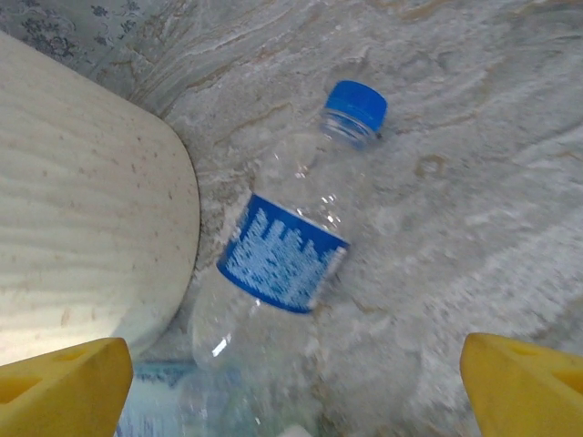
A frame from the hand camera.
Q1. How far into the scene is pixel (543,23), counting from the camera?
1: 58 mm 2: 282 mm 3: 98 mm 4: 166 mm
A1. 4

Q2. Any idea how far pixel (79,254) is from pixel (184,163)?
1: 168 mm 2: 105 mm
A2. 2

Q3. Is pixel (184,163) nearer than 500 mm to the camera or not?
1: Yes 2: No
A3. 1

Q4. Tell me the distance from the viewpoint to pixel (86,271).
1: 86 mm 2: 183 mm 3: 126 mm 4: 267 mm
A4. 2

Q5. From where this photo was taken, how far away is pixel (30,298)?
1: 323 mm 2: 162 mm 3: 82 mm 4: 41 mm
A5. 2

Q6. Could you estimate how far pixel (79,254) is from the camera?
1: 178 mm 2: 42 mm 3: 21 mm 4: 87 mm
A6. 1

